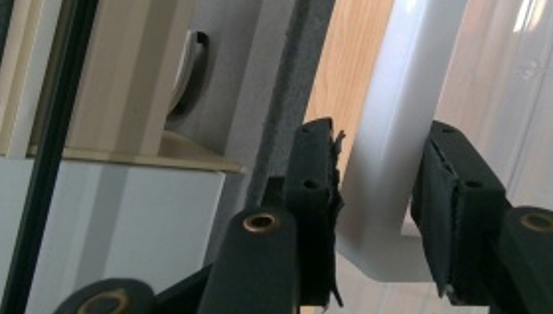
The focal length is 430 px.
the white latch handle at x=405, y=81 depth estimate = 89 millimetres.
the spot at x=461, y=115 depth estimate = 344 millimetres.
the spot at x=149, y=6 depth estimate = 1300 millimetres.
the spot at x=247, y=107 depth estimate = 1638 millimetres.
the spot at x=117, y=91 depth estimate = 1318 millimetres.
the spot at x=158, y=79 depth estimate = 1377 millimetres.
